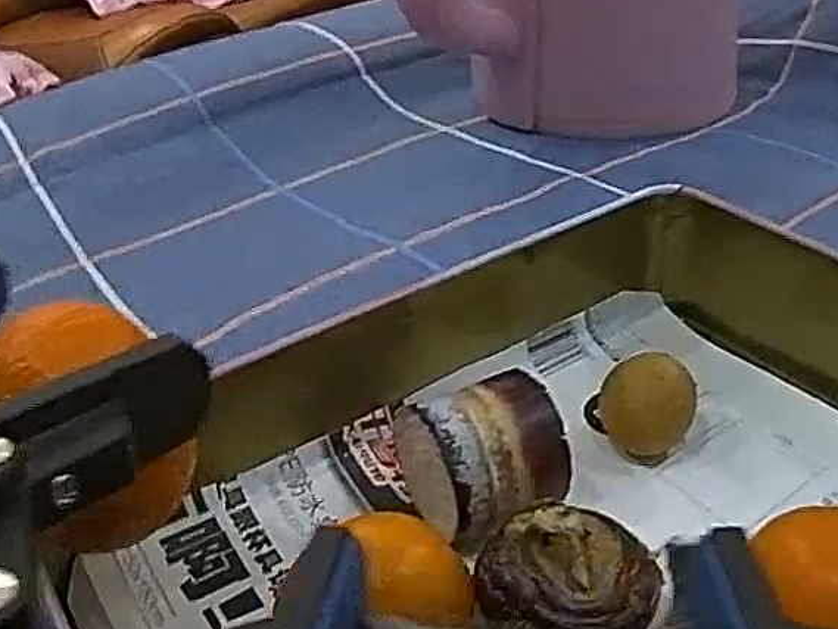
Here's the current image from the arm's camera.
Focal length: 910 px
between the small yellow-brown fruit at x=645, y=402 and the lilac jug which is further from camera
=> lilac jug
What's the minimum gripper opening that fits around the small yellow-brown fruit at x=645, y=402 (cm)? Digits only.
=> 2.6
